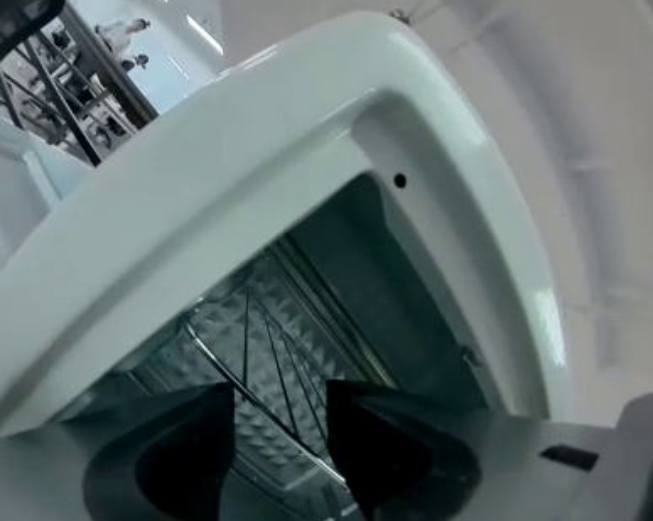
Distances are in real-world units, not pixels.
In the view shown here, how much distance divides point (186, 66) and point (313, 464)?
550.8 cm

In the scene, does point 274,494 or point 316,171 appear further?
point 274,494

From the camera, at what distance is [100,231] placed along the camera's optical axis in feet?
0.10

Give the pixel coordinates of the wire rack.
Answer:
(275,343)

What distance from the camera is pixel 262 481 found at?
0.934 ft

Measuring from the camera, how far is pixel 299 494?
11.42 inches

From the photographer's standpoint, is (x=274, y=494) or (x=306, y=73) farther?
(x=274, y=494)

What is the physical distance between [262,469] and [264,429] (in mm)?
72

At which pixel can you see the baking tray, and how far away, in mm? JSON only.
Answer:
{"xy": [211, 359], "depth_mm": 270}

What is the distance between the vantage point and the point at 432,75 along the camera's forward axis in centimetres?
4.5

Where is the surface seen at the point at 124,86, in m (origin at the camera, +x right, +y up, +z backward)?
(-0.586, 0.537, -0.529)

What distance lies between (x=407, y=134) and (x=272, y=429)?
1.180ft

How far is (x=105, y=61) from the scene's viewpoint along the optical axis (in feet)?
1.63

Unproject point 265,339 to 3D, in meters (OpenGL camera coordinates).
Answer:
(-0.070, -0.095, -0.288)

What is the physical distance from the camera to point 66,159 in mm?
396

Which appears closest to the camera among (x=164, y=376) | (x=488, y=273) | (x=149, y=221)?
(x=149, y=221)

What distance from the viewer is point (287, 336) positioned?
0.29 meters

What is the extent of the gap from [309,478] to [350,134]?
1.408 ft

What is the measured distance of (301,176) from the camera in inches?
1.72
